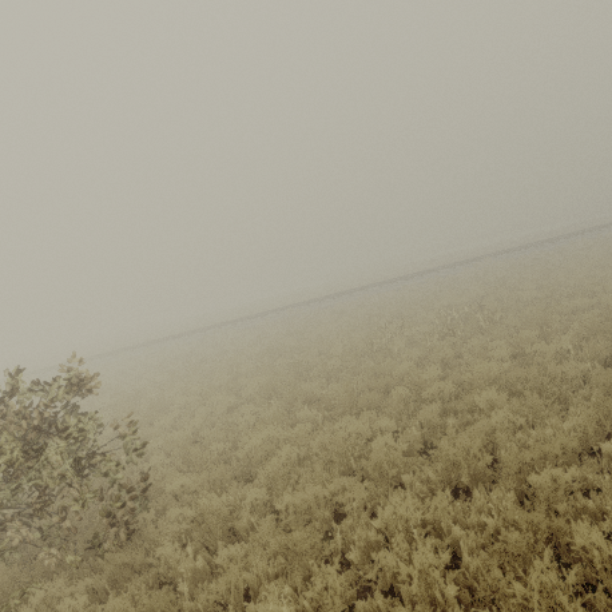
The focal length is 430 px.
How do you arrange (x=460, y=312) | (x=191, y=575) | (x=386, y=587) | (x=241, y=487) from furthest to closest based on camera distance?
(x=460, y=312)
(x=241, y=487)
(x=191, y=575)
(x=386, y=587)

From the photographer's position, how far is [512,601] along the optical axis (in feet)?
11.4

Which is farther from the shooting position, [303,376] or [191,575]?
[303,376]

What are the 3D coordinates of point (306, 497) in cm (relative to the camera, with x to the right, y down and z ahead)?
(1, 267, 590)

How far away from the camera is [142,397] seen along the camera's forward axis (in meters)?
16.3

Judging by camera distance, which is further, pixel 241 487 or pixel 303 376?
pixel 303 376

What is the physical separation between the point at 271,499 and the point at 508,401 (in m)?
4.46

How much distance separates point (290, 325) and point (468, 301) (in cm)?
999

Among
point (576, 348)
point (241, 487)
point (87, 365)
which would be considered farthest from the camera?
point (87, 365)

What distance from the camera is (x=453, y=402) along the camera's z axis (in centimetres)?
813

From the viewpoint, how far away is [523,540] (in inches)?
163

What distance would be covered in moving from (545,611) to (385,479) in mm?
2952

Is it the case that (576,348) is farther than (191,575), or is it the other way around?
(576,348)

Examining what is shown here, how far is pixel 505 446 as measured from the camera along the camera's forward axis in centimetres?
630

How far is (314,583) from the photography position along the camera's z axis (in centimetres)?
461

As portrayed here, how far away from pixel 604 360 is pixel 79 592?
32.8ft

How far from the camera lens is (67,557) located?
18.1ft

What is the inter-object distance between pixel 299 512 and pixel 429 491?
6.10 ft

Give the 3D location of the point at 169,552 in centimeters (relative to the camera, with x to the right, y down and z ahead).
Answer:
(-181, 328, 567)

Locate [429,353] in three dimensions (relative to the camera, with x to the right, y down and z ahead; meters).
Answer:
(3.37, 1.32, 11.55)

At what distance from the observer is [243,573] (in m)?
4.69
